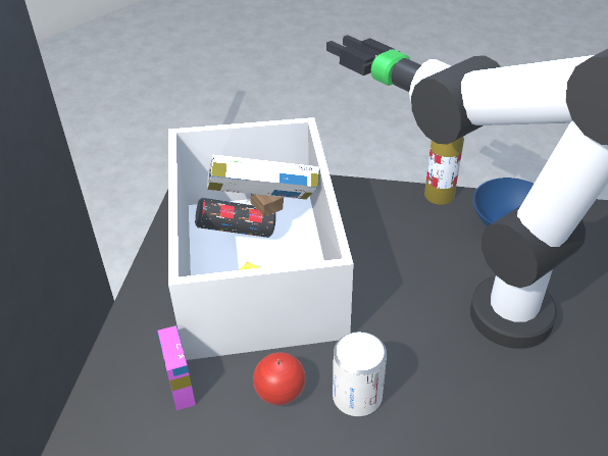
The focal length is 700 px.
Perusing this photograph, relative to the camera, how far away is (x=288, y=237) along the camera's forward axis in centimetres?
129.9

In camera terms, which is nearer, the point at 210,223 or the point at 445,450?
the point at 445,450

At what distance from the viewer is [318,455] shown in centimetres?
97.6

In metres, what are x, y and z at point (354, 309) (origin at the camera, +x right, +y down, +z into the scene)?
(0.084, 0.136, 1.171)

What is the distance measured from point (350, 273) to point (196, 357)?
0.280 metres

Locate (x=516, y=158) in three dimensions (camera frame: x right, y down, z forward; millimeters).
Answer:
(814, -266, 2654)

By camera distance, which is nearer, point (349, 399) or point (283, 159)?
point (349, 399)

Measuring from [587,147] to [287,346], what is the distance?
545mm

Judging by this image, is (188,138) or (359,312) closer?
(359,312)

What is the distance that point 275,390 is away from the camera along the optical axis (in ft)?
3.260

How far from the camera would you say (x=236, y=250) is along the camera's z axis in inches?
50.22

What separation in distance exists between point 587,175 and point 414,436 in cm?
43.3

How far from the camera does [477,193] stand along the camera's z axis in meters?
1.319

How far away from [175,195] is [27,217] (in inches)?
16.12

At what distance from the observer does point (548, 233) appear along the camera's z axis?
3.130ft

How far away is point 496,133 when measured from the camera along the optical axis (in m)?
2.780

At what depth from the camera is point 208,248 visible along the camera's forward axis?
50.42 inches
